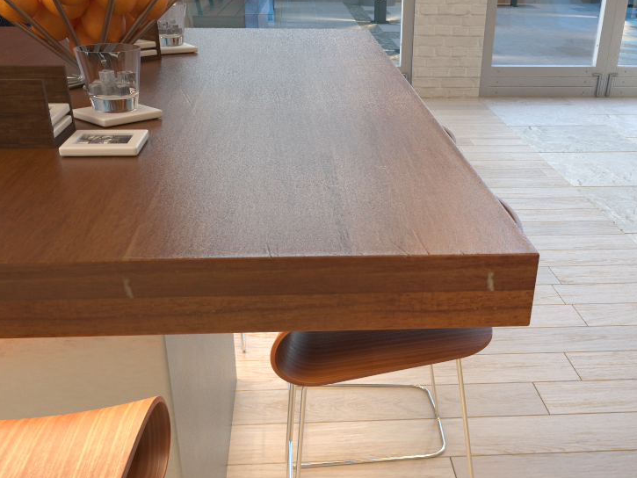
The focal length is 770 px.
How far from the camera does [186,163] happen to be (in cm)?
96

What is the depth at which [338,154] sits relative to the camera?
1.00 metres

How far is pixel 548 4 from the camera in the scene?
243 inches

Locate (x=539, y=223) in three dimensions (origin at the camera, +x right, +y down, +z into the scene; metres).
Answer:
(1.01, -0.07, 3.53)

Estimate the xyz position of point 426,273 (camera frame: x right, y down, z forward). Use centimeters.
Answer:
(10, 3, 68)

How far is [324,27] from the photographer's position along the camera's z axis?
6.17 m

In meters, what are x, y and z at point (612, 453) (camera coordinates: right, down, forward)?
(0.76, 0.54, 1.87)

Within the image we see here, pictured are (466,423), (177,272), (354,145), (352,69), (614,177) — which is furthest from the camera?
(614,177)

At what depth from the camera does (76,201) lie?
0.82 metres

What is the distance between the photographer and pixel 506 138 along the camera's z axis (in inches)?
199

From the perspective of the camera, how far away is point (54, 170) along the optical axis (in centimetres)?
93

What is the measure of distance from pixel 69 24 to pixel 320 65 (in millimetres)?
531

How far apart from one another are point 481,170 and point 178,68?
298cm

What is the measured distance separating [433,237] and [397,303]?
74 millimetres

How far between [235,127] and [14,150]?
0.96ft

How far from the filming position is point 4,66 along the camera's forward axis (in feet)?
3.59

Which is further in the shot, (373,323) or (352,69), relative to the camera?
(352,69)

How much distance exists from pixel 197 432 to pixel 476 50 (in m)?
5.33

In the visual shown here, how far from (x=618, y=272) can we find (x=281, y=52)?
1795mm

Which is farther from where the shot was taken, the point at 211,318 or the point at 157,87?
the point at 157,87

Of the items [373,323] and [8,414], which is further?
[8,414]

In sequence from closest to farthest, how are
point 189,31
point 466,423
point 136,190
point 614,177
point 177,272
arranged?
point 177,272, point 136,190, point 466,423, point 189,31, point 614,177

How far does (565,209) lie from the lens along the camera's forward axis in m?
3.71
